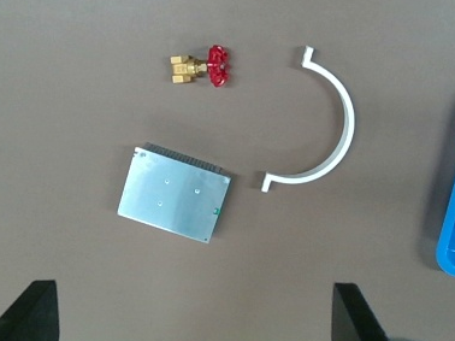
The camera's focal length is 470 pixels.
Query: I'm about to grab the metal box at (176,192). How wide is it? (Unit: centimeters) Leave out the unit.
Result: 12.8
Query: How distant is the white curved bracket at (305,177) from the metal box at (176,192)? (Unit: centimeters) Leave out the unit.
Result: 17.1
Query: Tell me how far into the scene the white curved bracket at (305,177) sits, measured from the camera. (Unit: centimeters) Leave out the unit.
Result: 61.8
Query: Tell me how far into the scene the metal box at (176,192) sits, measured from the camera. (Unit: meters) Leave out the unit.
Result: 0.615
